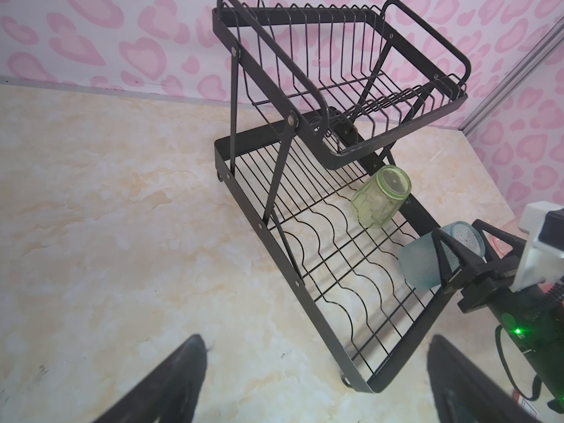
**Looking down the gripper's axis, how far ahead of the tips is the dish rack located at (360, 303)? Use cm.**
about 23.2 cm

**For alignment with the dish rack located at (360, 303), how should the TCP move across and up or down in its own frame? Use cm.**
7.5 cm to the right / 22.3 cm down

